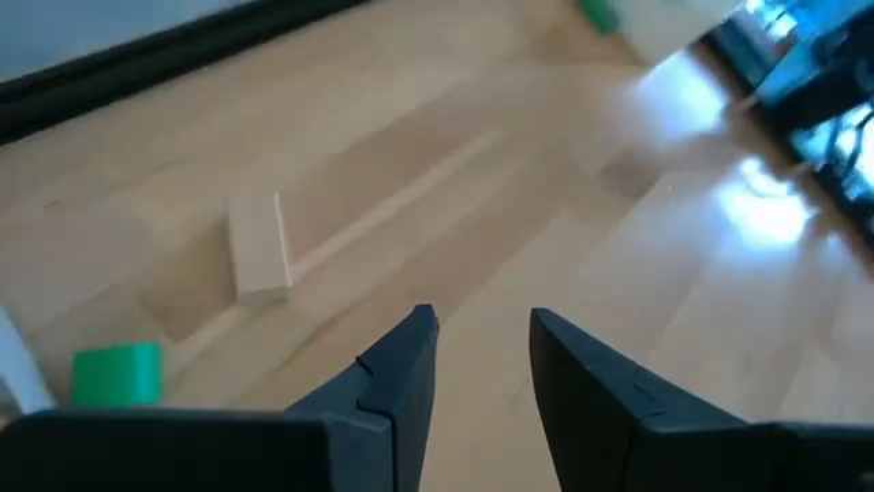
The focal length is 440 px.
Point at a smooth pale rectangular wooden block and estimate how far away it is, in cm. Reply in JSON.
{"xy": [260, 243], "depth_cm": 25.5}
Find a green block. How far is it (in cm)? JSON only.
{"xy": [116, 371], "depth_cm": 21.8}
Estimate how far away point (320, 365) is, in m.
0.273
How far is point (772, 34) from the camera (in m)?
0.613
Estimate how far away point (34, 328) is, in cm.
22.5
